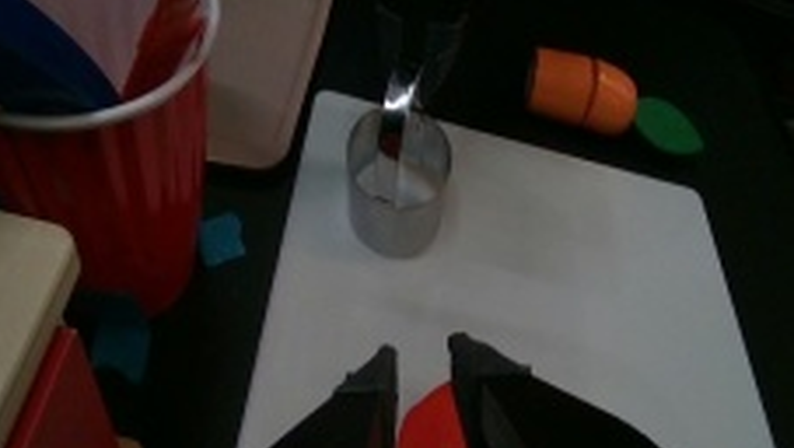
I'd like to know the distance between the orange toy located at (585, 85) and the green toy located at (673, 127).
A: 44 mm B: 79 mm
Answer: B
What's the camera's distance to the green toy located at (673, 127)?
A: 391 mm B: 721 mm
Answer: A
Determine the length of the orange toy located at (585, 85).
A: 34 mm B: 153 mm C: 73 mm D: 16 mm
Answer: C
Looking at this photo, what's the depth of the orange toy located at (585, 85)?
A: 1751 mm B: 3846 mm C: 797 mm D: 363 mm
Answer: D
